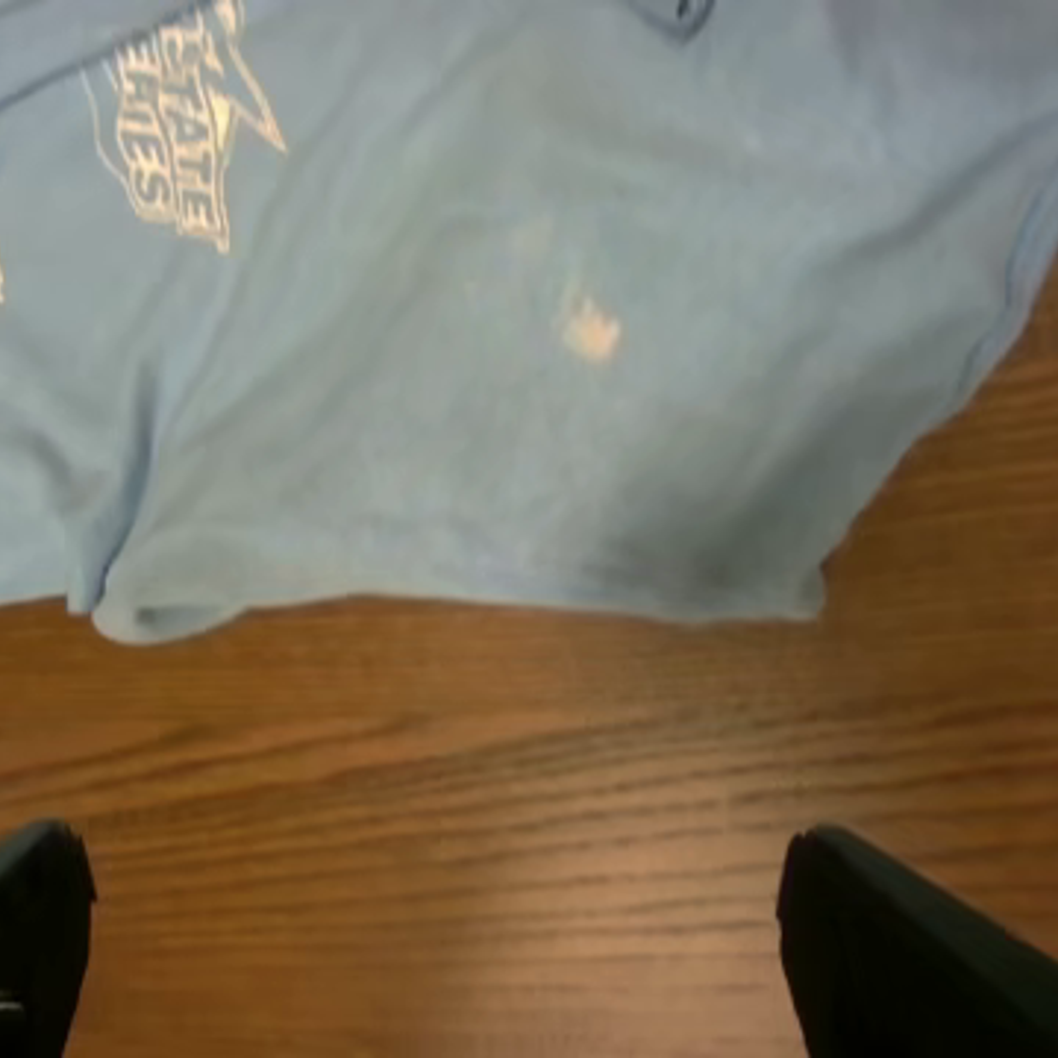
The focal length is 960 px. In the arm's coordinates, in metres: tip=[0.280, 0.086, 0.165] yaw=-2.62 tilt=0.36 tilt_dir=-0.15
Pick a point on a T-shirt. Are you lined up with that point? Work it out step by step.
T-shirt: pixel (157, 310)
Spot straight below the gripper: (619, 529)
Gap right in the image ~ -0.141 m
Gap up in the image ~ 0.057 m
Image right, in the arm's axes = (cos(yaw), sin(yaw)) = (cos(-2.62), sin(-2.62)) = (-0.867, -0.498)
Image up, in the arm's axes = (-sin(yaw), cos(yaw)) = (0.498, -0.867)
Move = gap right * image right + gap up * image up = -0.141 * (-0.867, -0.498) + 0.057 * (0.498, -0.867) = (0.151, 0.021) m
New position = tip + move = (0.280, 0.086) + (0.151, 0.021) = (0.431, 0.107) m
Length of the move = sqrt(0.151**2 + 0.021**2) = 0.152 m
Lined up (within 0.02 m)? 0.152 >= 0.02, so no
